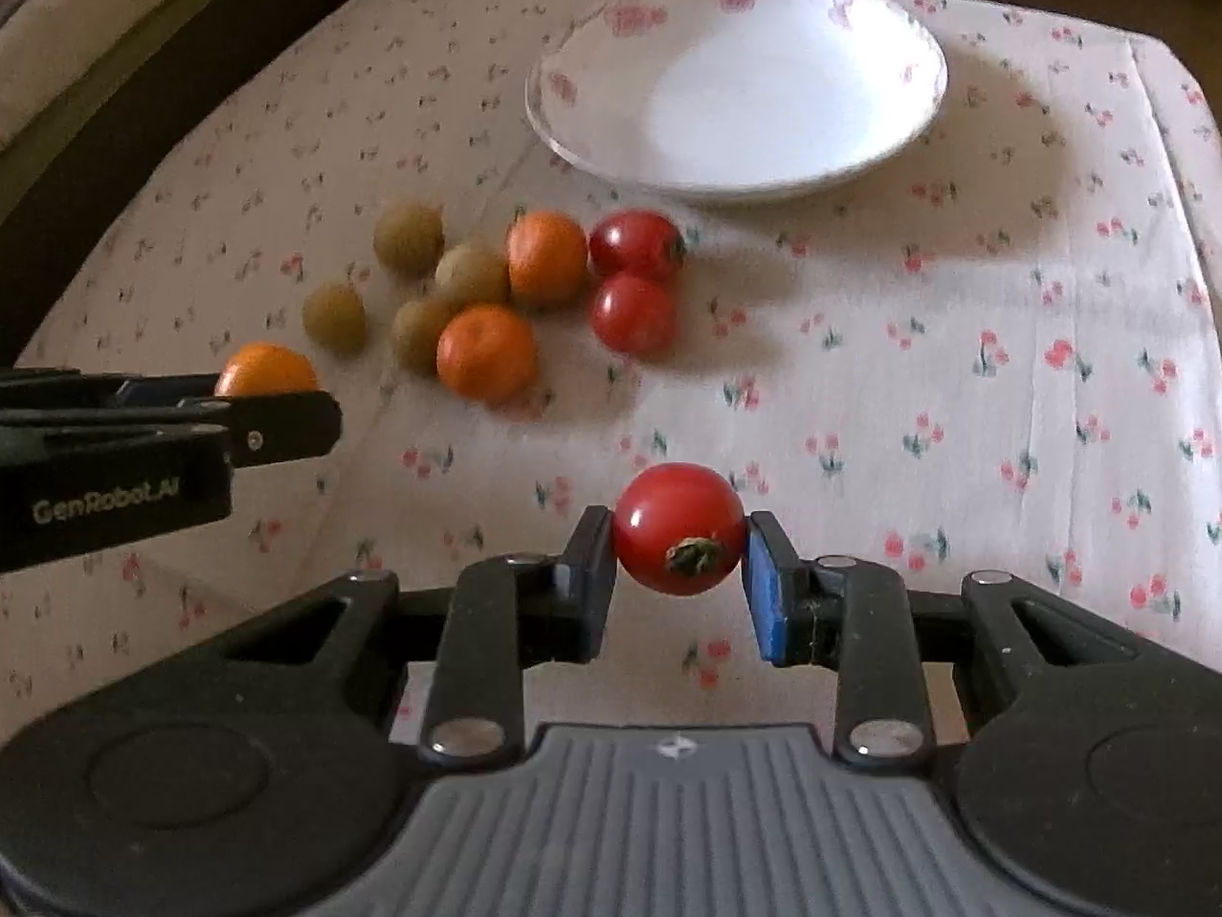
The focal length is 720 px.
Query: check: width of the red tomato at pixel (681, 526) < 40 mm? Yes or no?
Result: yes
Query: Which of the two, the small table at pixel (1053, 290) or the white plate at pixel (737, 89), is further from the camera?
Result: the white plate
